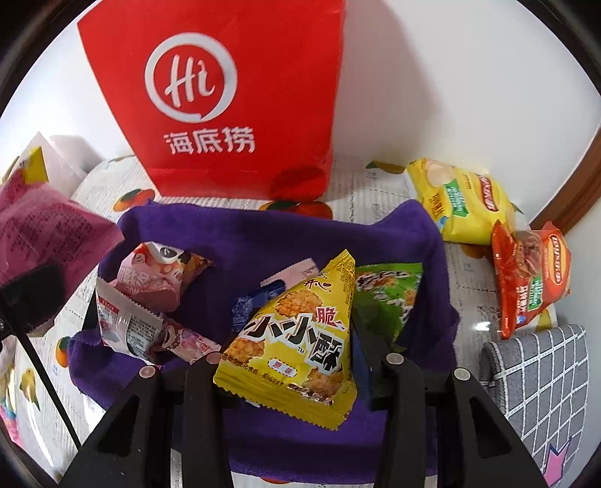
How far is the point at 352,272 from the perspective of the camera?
12.1cm

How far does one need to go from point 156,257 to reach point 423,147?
349mm

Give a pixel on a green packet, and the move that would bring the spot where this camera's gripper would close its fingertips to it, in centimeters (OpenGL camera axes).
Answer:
(387, 297), offset (5.5, 0.8, -1.8)

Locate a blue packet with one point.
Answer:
(255, 304)

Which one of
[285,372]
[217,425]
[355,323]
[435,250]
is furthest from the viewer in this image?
[435,250]

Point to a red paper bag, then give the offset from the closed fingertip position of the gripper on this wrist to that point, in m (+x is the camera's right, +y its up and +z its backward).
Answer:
[225,75], offset (-0.057, 0.165, 0.008)

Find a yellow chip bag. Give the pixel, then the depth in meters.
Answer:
[458,203], 0.199 meters

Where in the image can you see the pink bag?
[45, 233]

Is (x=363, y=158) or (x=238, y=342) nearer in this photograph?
(x=238, y=342)

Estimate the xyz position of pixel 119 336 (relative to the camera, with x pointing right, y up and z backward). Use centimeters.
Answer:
(-14.8, -6.5, -13.2)

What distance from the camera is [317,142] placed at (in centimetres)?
17.7

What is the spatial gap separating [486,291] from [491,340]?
0.060m

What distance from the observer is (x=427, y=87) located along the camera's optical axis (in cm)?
19.3

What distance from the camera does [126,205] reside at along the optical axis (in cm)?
26.0

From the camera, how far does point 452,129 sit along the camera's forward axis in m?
0.233

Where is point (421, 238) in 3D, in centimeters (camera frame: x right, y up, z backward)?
(10.7, 1.5, -19.1)

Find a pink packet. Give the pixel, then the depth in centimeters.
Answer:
(158, 278), 15.4 centimeters

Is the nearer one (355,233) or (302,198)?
(355,233)

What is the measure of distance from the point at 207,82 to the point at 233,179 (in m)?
0.114

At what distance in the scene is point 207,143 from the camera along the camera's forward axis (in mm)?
183

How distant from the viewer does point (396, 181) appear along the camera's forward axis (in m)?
0.286

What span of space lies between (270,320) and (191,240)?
0.550 ft

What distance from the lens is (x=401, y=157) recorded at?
11.59 inches
